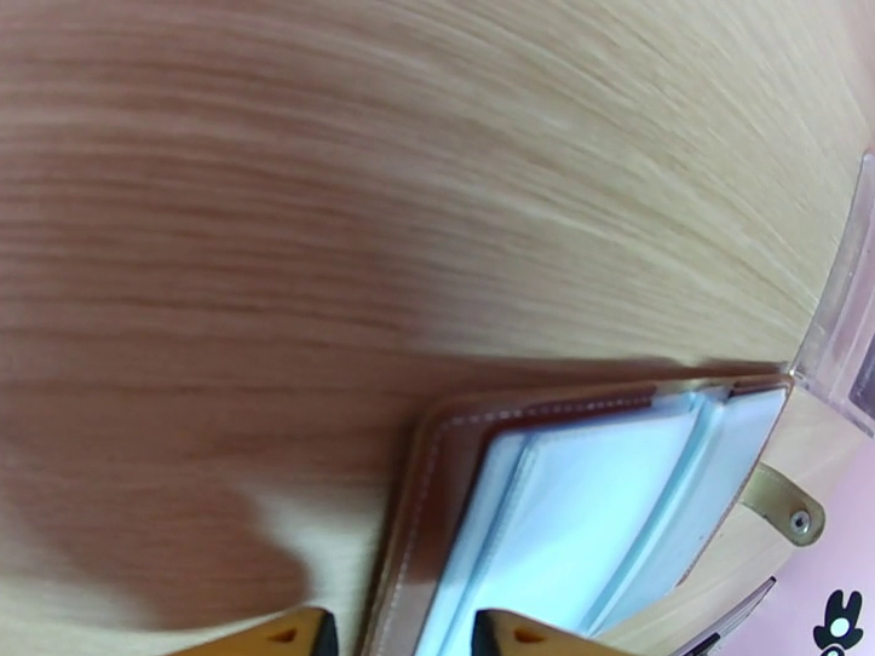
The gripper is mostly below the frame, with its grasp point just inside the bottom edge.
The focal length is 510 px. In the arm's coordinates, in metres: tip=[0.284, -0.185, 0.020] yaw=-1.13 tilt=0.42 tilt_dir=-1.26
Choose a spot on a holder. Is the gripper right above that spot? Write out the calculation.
Holder: at (583, 510)
Going straight down, the gripper lands at: (391, 600)
Error right in the picture ~ 0.045 m
Error up in the picture ~ 0.010 m
Picture right, in the arm's axes = (cos(yaw), sin(yaw)) = (cos(-1.13), sin(-1.13)) = (0.427, -0.904)
Picture up, in the arm's axes = (-sin(yaw), cos(yaw)) = (0.904, 0.427)
Move = error right * picture right + error up * picture up = 0.045 * (0.427, -0.904) + 0.010 * (0.904, 0.427) = (0.028, -0.036) m
Target = tip + move = (0.284, -0.185) + (0.028, -0.036) = (0.312, -0.221) m
Length of the move = sqrt(0.028**2 + (-0.036)**2) = 0.046 m
Lined up (within 0.02 m)? 0.046 >= 0.02, so no
